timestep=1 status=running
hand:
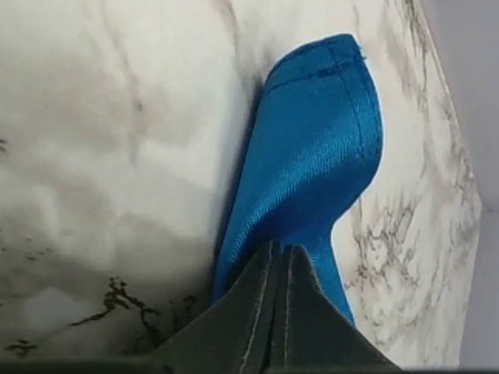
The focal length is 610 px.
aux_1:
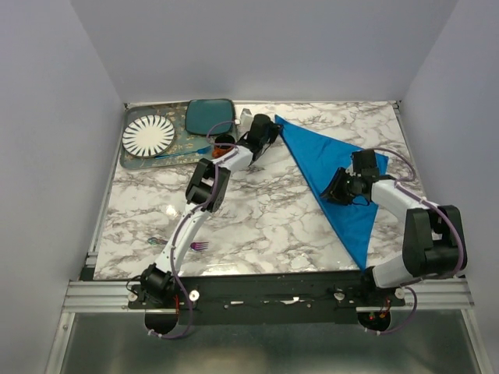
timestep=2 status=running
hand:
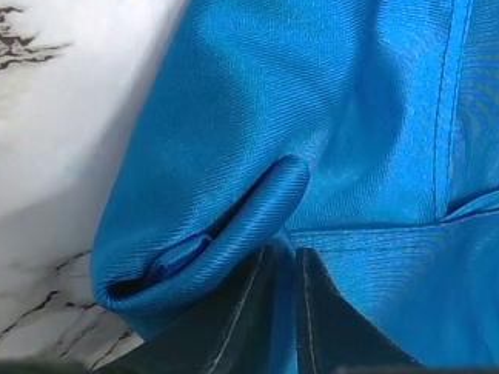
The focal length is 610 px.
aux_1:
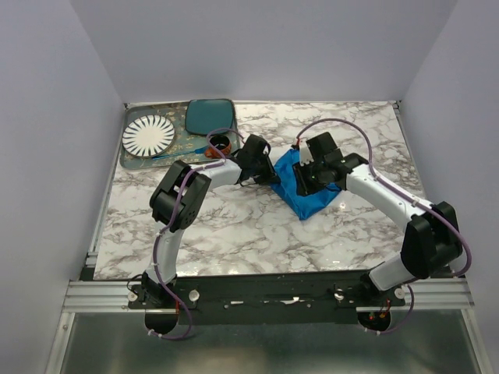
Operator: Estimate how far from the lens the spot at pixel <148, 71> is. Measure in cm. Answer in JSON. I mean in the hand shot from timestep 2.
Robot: {"answer_cm": 12.3}
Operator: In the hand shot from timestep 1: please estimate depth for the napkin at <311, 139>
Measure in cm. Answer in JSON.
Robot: {"answer_cm": 13.3}
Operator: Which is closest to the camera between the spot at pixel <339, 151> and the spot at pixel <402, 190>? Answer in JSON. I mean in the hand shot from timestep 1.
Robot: {"answer": "spot at pixel <339, 151>"}
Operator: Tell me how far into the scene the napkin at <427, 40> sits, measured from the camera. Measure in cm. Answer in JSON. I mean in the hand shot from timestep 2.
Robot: {"answer_cm": 16.5}
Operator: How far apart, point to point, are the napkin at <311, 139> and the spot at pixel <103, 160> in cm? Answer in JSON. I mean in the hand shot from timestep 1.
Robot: {"answer_cm": 5.1}
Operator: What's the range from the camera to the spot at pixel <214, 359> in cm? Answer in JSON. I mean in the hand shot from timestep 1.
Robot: {"answer_cm": 8.2}
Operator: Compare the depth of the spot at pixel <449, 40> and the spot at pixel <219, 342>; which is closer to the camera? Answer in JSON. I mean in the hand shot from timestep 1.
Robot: {"answer": "spot at pixel <219, 342>"}
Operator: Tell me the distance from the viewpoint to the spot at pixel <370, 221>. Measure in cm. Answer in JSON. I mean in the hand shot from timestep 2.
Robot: {"answer_cm": 17.5}
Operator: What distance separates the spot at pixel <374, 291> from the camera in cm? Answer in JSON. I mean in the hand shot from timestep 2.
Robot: {"answer_cm": 18.8}
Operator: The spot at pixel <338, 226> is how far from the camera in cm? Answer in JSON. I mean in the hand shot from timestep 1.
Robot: {"answer_cm": 20.2}
